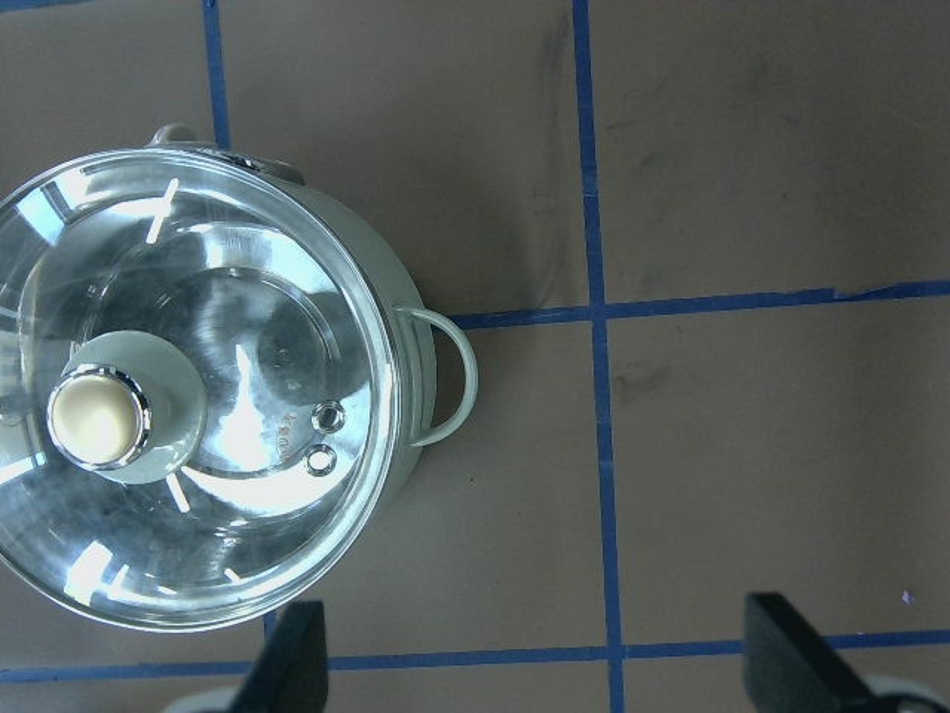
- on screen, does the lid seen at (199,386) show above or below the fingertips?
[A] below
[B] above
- [B] above
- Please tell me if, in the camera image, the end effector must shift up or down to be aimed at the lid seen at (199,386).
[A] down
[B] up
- [B] up
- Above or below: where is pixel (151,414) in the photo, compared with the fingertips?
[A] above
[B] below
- [A] above
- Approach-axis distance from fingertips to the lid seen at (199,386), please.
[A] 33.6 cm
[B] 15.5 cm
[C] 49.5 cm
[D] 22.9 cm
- [B] 15.5 cm
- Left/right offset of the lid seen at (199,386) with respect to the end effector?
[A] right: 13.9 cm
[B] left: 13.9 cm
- [B] left: 13.9 cm
